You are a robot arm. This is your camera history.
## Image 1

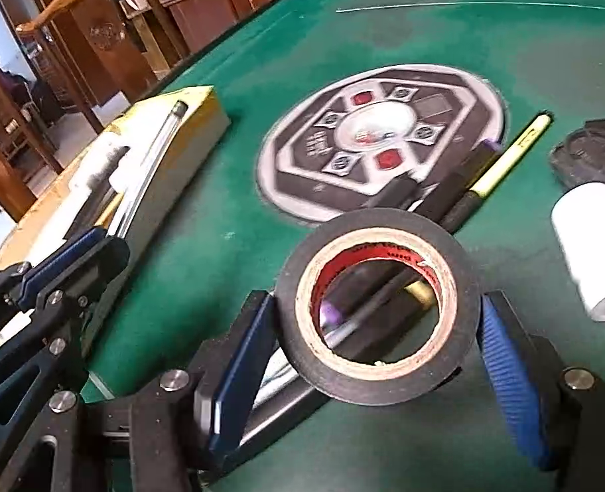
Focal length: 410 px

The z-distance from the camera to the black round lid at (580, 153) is 7 in.
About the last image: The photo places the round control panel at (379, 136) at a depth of 11 in.
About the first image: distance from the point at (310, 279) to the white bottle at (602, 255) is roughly 5 in
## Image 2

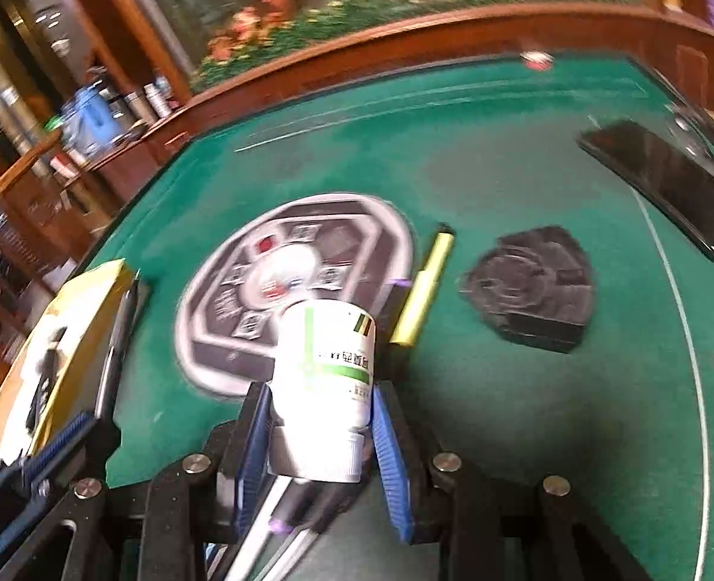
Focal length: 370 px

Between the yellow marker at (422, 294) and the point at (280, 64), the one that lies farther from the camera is the point at (280, 64).
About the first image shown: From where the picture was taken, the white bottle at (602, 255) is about 5 in away.
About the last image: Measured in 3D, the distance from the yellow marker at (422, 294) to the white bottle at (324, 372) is 4 in.
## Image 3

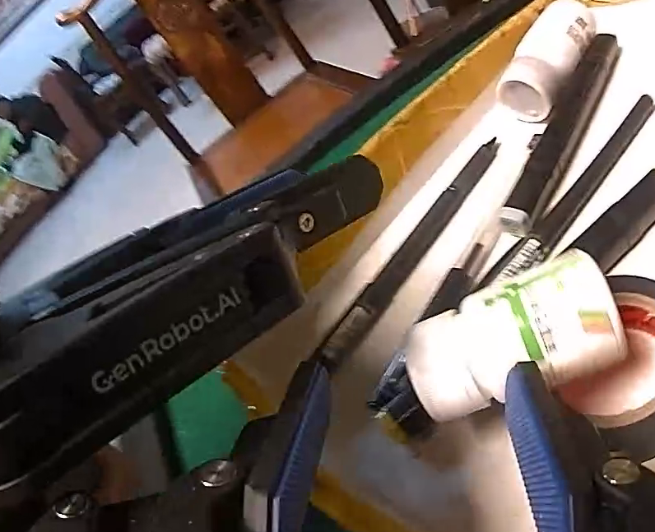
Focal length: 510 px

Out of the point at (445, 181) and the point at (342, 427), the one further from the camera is the point at (445, 181).
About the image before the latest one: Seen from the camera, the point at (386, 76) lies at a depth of 19 in.
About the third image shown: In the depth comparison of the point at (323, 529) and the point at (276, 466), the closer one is the point at (276, 466).
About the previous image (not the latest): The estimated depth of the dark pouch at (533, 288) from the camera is 6 in.
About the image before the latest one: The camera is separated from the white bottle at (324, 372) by 4 in.
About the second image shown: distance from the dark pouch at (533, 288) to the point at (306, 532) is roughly 6 in
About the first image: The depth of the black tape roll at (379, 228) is 5 in.
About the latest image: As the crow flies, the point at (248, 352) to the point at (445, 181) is 5 in.
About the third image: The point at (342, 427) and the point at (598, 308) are 4 in apart.
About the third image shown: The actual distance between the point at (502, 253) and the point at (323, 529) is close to 5 in.
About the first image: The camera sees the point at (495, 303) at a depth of 4 in.
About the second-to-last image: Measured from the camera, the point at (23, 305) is 105 in away.
